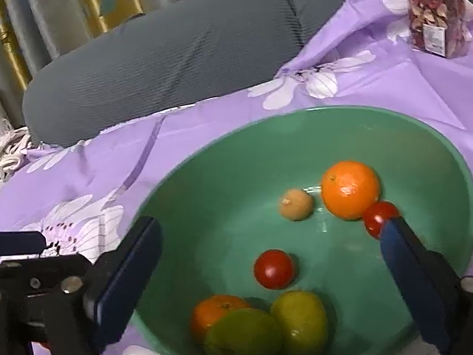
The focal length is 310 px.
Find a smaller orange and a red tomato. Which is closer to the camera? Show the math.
Smaller orange: pixel (350, 186), depth ≈ 22.1 cm
Red tomato: pixel (274, 269), depth ≈ 19.3 cm
Depths: 19.3 < 22.1
Closer: red tomato
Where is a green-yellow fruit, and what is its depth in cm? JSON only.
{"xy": [299, 312], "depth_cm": 14.9}
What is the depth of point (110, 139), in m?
0.56
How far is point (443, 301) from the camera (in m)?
0.06
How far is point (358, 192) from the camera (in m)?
0.22
